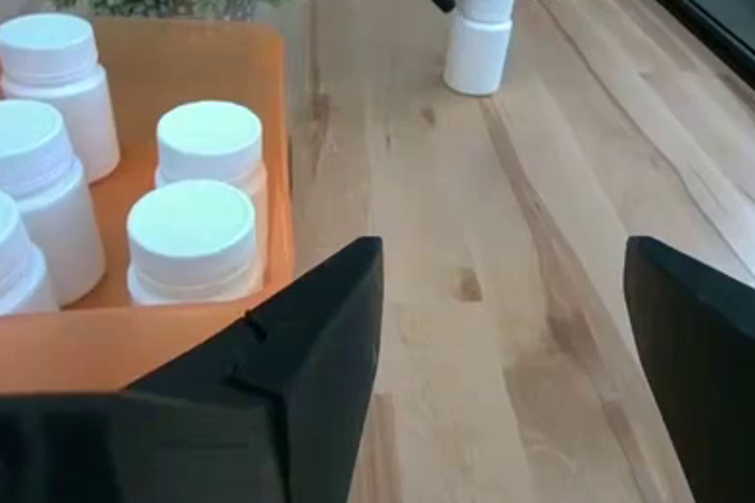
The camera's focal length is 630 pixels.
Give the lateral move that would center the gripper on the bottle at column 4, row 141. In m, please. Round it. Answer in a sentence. The lateral shift required before the jaws line up with the bottle at column 4, row 141 is 0.16 meters left.
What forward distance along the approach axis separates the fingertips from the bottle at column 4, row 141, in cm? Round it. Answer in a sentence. The axial distance from the jaws to the bottle at column 4, row 141 is 9 centimeters.
